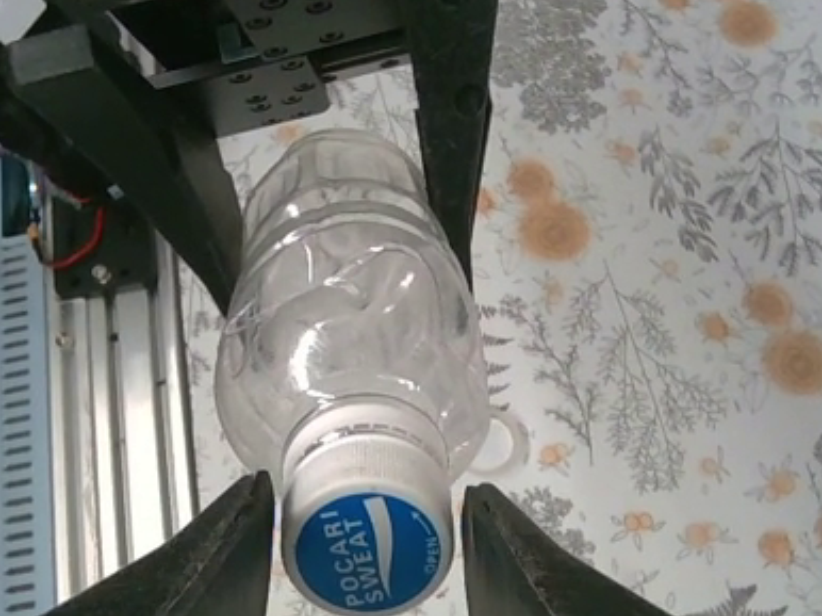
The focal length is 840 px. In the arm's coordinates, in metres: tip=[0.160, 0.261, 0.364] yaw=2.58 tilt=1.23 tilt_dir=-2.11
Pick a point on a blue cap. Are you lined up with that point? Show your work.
Blue cap: pixel (367, 536)
Where the gripper would land if it went straight down: (364, 498)
Offset right in the picture ≈ 0.002 m
Offset up in the picture ≈ -0.008 m
Picture right, in the arm's axes = (cos(yaw), sin(yaw)) = (cos(2.58), sin(2.58)) = (-0.846, 0.533)
Picture up, in the arm's axes = (-sin(yaw), cos(yaw)) = (-0.533, -0.846)
Move = offset right * picture right + offset up * picture up = 0.002 * (-0.846, 0.533) + (-0.008) * (-0.533, -0.846) = (0.003, 0.008) m
Target = tip + move = (0.160, 0.261) + (0.003, 0.008) = (0.163, 0.269) m
Distance to move = sqrt(0.003^2 + 0.008^2) = 0.009 m
Lined up (within 0.02 m)? 0.009 < 0.02, so yes
